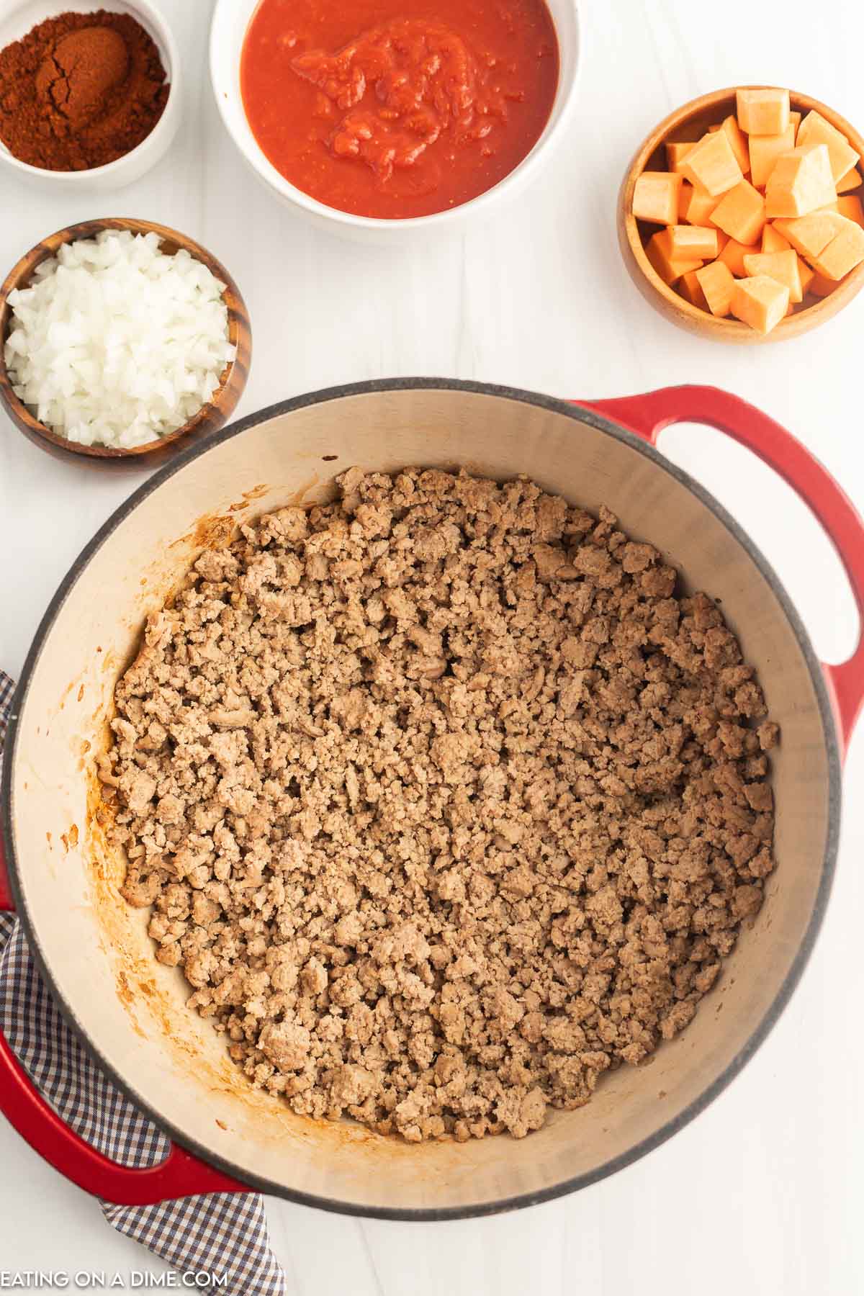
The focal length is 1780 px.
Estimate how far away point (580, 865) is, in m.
0.56
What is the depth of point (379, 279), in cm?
60.4
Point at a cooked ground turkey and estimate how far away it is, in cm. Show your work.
Pixel: (443, 801)
Edges: (205, 552), (666, 1035)
Size in the image = √((666 − 205)² + (1035 − 552)²) = 668 px
Real size ≈ 21.0 cm
Depth = focal length × real size / size in the image = 1780 × 21.0 / 668 = 56.0 cm
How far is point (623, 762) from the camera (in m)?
0.56
